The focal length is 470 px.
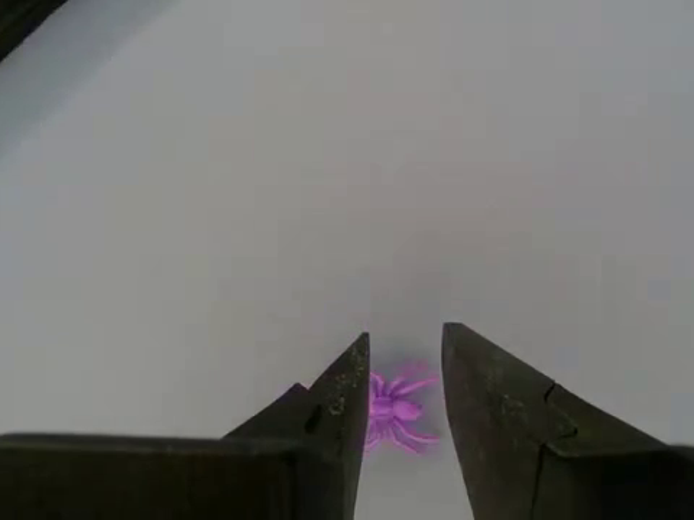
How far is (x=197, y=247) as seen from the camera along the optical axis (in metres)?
0.148

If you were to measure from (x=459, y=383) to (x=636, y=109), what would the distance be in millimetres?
103

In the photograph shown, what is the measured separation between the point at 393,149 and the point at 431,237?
2.9cm

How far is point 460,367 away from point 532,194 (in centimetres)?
7.0

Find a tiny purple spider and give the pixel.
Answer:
(396, 412)

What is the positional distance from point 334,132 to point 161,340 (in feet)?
0.279

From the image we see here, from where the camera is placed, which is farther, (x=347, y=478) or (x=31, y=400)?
(x=31, y=400)

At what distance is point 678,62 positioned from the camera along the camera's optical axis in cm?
13.5

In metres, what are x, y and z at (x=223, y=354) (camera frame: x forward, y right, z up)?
(0.145, -0.038, -0.029)

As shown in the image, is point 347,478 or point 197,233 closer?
point 347,478

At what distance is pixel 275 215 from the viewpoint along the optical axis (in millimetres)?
146

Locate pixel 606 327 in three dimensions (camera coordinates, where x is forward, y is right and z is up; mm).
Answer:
(132, 74, -19)

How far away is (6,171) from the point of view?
0.518 feet

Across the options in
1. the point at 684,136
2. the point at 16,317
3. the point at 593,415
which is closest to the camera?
the point at 593,415

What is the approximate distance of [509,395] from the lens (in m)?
0.070

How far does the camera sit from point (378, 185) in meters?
0.143

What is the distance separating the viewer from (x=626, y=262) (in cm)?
13.3

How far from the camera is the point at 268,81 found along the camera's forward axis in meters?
0.149
